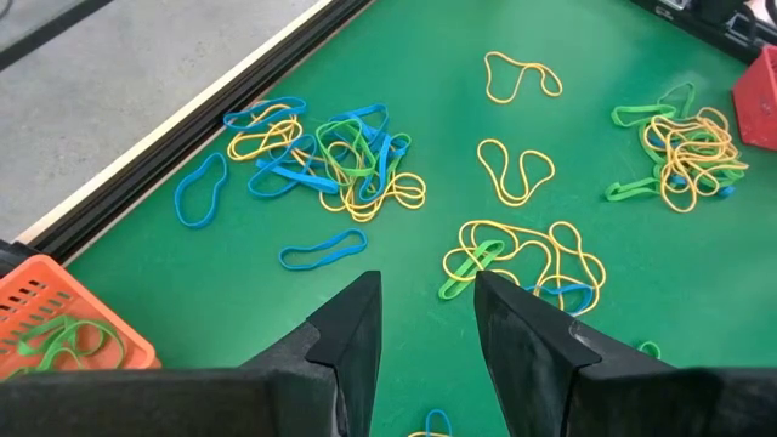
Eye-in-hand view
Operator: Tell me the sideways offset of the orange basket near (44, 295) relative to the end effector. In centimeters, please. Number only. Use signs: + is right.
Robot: -25.9
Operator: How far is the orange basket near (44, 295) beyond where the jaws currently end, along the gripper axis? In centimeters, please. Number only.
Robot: 14.6
